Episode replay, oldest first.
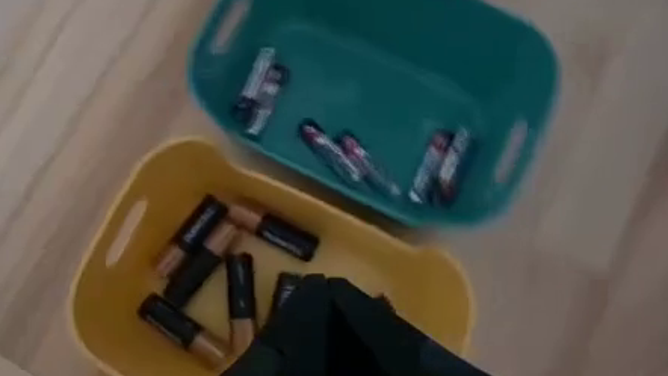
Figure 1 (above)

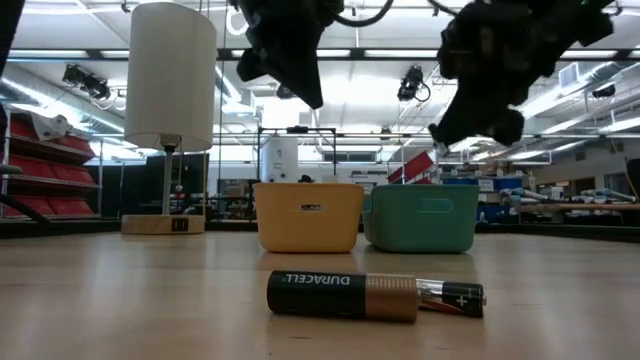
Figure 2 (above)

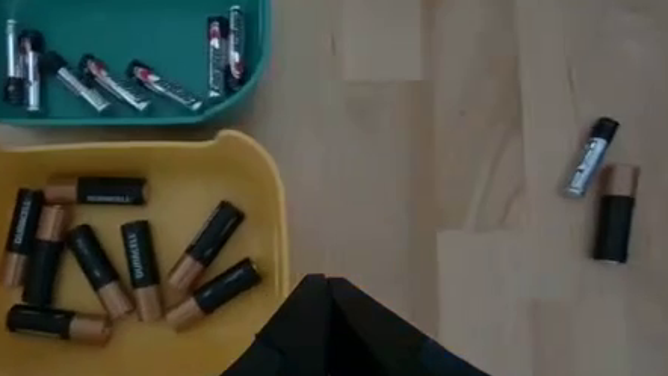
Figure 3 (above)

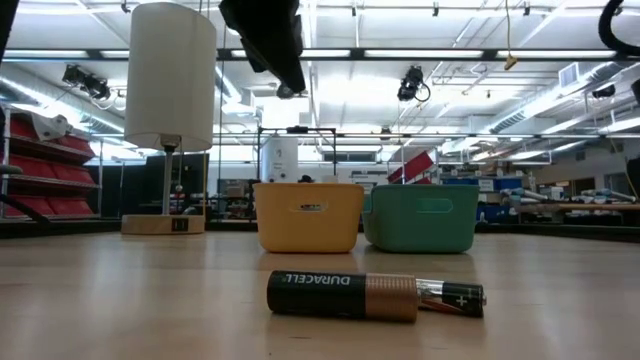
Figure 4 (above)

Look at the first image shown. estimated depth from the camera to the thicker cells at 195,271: 9.3 in
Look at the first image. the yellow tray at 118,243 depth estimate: 8.1 in
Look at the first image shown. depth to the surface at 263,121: 10.4 in
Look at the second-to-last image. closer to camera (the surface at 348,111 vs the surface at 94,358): the surface at 94,358
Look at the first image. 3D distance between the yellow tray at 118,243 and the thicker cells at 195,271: 1.7 in
